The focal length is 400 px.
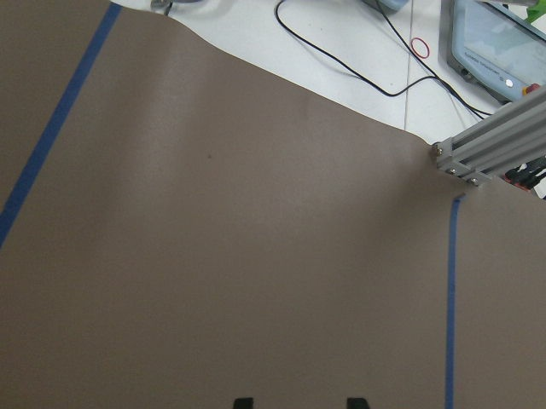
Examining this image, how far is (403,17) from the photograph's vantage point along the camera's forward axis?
0.70 metres

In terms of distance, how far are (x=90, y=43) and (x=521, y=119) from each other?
1.266 ft

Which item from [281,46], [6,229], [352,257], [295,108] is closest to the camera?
[6,229]

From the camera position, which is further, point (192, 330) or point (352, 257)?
point (352, 257)

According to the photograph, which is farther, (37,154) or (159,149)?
(159,149)

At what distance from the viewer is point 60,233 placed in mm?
281

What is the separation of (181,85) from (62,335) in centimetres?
22.3

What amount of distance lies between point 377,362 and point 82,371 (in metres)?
0.23

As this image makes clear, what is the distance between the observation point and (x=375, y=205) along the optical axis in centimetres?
40.3

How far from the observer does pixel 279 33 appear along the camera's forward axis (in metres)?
0.57

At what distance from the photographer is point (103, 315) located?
0.28 metres

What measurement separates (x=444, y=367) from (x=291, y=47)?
0.45 meters

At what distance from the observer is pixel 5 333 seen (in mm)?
250

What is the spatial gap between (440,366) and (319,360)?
129 mm

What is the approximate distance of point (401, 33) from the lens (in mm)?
679

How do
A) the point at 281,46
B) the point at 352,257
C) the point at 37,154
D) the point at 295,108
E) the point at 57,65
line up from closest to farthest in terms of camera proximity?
the point at 37,154, the point at 57,65, the point at 352,257, the point at 295,108, the point at 281,46

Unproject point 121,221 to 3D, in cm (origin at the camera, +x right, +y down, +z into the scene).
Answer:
(-11.5, 1.1, 30.0)

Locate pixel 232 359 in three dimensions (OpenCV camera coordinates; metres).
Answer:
(-0.031, 0.116, 0.301)

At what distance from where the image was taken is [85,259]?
282 millimetres

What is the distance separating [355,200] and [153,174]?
0.19 m

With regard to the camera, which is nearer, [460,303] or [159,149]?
[159,149]

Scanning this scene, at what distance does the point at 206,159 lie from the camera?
1.129ft

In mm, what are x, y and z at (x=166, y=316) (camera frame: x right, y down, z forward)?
(-78, 81, 292)
